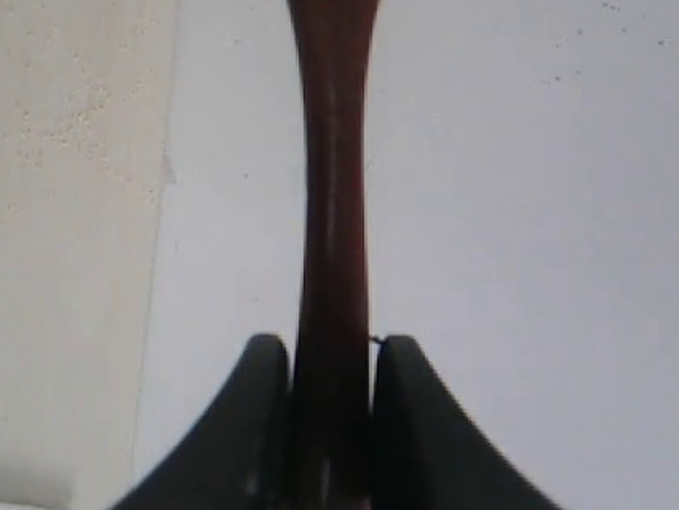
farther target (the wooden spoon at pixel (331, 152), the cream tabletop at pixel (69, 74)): the cream tabletop
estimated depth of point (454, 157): 0.523 meters
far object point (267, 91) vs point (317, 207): point (267, 91)
